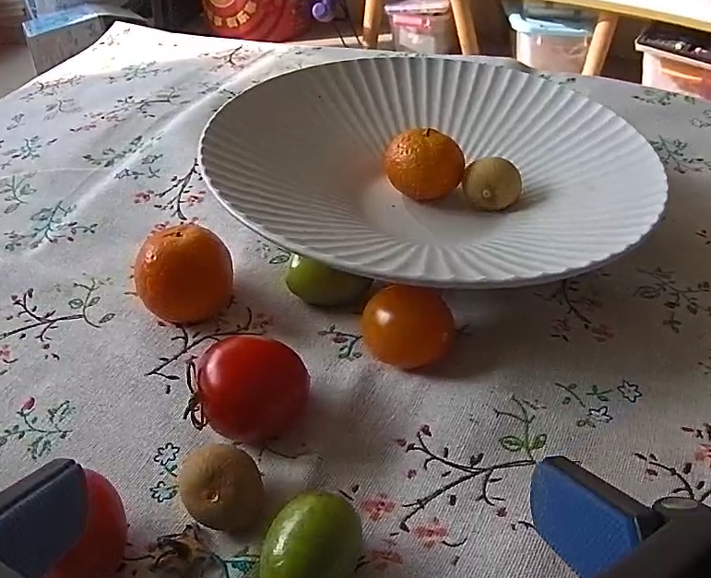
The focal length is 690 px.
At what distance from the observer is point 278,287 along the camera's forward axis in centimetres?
28.4

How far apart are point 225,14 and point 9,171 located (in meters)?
1.126

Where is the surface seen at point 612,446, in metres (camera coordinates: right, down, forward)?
(0.084, 0.050, 0.208)

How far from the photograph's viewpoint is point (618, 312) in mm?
259

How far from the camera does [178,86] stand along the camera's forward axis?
459 mm

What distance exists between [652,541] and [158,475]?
6.86 inches

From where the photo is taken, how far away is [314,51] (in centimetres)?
49.0

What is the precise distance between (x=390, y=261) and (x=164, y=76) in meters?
0.312

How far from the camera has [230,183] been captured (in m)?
0.265

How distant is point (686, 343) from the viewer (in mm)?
244

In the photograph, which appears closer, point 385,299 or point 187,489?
point 187,489

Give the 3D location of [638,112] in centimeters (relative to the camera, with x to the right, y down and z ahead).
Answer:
(17.5, -10.8, 38.9)

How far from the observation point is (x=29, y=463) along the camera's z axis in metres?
0.219

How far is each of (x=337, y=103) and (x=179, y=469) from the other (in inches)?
8.28

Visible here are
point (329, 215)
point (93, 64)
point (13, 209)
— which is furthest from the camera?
point (93, 64)

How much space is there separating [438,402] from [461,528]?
50 mm

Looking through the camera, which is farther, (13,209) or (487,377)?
(13,209)

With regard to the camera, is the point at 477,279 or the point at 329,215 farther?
the point at 329,215

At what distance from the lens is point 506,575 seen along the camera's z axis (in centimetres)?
17.6

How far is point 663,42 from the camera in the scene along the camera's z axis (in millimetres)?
1031

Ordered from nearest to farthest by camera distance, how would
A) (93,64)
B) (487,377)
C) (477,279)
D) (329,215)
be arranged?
(477,279) → (487,377) → (329,215) → (93,64)

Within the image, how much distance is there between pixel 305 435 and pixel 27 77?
1.517m

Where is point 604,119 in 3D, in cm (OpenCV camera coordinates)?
(12.5, -8.5, 32.1)
